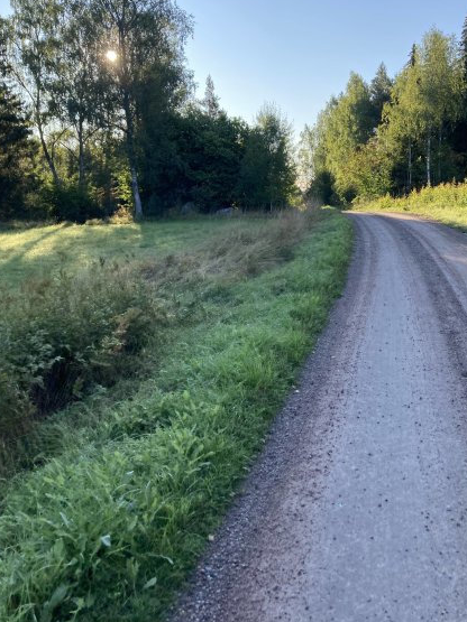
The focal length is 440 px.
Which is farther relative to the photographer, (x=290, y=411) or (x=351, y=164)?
(x=351, y=164)

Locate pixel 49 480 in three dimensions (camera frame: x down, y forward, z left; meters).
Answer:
(1.39, 3.65, 1.51)

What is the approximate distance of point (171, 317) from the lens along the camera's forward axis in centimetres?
888

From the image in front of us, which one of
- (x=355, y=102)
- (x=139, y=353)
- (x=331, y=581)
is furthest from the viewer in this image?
(x=355, y=102)

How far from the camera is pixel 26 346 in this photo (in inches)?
240

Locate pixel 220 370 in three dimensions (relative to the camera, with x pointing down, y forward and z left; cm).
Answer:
(74, 553, 16)

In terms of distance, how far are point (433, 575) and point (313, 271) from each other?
26.3ft

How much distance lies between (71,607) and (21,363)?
12.6 feet

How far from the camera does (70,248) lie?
20.6 meters

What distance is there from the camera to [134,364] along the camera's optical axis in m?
6.96

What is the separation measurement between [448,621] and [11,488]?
12.0ft

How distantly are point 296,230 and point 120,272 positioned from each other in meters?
8.59

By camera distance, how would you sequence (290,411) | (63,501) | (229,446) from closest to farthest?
(63,501)
(229,446)
(290,411)

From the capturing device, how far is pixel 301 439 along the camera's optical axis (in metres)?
4.46

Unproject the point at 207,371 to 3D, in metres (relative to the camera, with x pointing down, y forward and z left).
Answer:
(0.77, 5.64, 0.34)

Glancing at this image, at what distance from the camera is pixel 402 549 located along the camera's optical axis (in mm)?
3106

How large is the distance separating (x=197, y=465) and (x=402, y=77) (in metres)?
46.1

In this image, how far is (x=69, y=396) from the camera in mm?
6259

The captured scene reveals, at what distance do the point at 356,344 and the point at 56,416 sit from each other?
4294 mm

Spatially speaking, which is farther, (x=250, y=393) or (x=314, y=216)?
(x=314, y=216)

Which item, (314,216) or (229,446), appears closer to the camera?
(229,446)

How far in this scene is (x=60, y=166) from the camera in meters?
48.1

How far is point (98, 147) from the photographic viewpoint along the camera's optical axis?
39174 millimetres
